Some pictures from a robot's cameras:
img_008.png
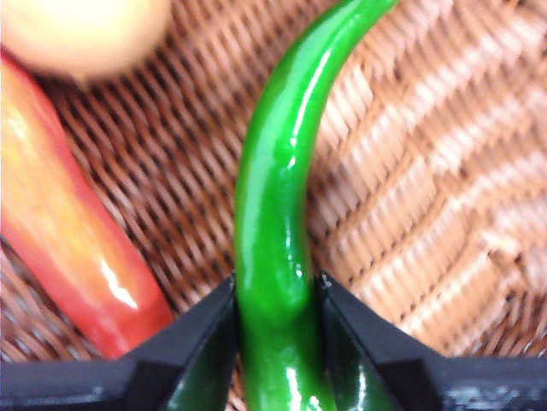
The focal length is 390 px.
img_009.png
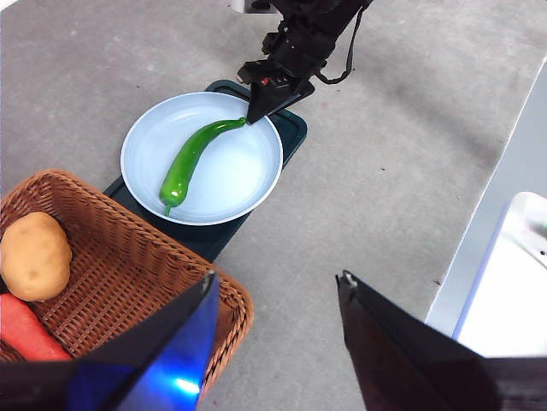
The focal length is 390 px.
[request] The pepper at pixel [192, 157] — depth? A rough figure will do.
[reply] about 0.49 metres
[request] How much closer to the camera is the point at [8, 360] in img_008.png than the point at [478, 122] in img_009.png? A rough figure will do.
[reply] 0.45 metres
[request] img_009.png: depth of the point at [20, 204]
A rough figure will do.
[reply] about 0.42 metres
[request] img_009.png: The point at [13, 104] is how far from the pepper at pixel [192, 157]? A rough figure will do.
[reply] about 0.28 metres
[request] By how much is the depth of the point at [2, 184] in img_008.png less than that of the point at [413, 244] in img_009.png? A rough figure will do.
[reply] 0.36 metres
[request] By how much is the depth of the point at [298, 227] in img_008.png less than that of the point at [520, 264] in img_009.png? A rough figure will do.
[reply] 0.36 metres
